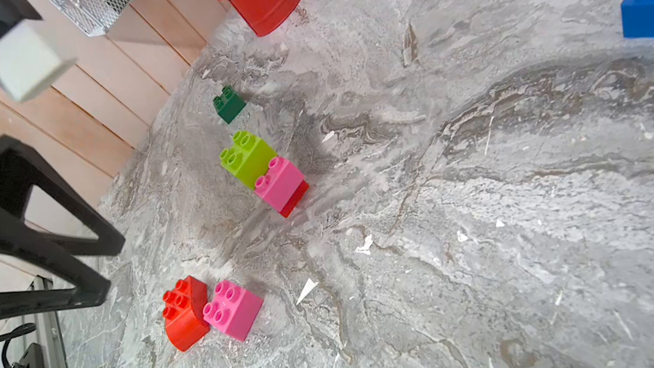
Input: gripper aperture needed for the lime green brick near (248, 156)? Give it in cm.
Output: about 3.2 centimeters
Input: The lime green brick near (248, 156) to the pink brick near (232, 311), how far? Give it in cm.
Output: about 10.5 centimeters
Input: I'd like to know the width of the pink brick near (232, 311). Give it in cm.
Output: about 3.5 centimeters
